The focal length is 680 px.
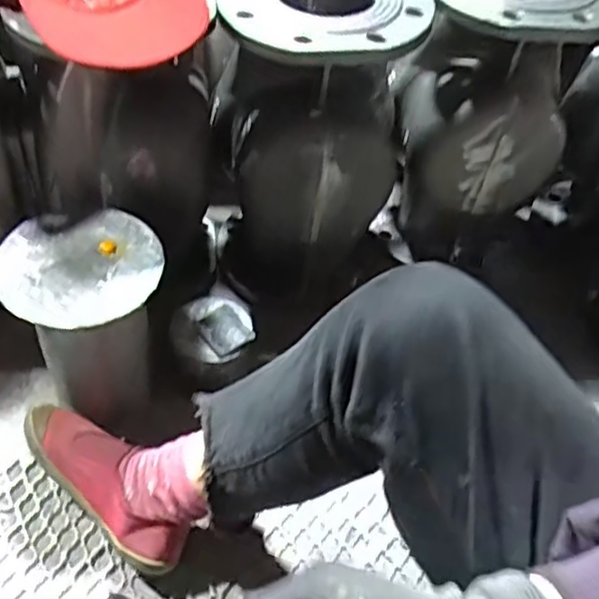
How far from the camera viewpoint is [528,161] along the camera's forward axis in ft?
2.59

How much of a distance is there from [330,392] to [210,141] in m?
0.43

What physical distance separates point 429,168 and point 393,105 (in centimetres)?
8.6

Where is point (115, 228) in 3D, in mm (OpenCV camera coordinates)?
(-181, -70, 657)

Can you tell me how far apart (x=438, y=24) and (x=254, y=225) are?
11.85 inches

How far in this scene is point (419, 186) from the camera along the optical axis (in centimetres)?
84.7

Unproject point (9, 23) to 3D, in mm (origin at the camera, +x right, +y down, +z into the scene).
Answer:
(-266, -254, 606)

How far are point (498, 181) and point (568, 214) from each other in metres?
0.21

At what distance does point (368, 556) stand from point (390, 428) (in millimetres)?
332

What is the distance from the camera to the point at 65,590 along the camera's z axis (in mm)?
635

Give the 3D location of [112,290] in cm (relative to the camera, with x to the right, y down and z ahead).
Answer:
(-17.1, -0.9, 61.1)

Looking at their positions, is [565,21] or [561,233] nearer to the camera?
[565,21]

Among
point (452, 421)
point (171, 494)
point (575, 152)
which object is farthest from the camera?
point (575, 152)

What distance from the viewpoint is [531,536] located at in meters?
0.39

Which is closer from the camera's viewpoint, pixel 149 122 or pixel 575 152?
pixel 149 122

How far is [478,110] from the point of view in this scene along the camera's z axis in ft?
2.44

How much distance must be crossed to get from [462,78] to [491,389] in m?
0.48

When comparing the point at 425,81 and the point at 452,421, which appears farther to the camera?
the point at 425,81

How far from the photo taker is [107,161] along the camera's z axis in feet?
2.32

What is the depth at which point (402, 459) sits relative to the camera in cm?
41.6

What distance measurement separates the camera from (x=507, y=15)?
0.65 metres

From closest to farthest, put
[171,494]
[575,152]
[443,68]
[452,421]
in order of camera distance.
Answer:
[452,421] < [171,494] < [443,68] < [575,152]

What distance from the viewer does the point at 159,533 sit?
0.61 m
